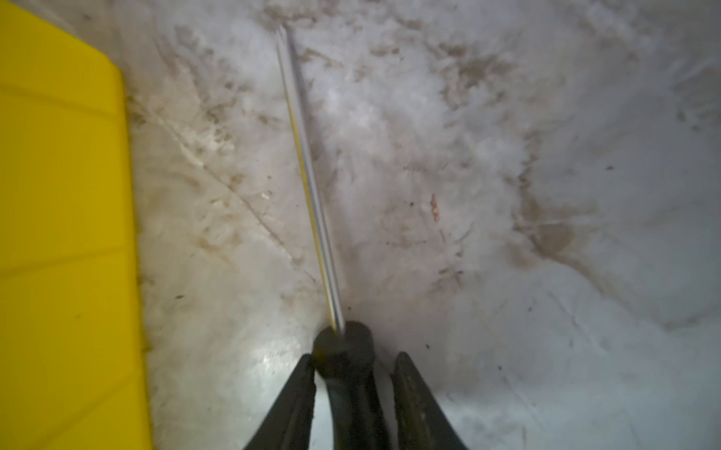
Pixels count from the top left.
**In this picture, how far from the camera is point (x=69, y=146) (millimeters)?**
74 mm

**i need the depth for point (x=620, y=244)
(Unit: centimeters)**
8.6 cm

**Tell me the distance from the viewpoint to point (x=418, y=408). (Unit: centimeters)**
6.7 cm

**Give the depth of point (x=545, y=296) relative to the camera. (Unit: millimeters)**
90 mm

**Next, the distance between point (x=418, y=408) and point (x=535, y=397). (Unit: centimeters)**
6.0 cm

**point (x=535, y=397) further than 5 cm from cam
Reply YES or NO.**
YES

